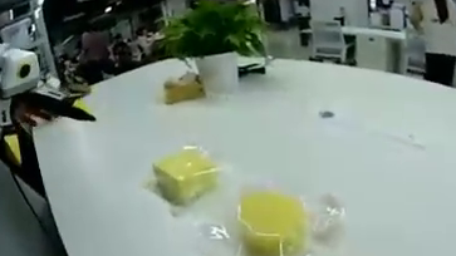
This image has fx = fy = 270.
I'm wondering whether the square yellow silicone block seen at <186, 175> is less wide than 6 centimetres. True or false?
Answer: false
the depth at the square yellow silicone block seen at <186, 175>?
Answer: 38.0 centimetres
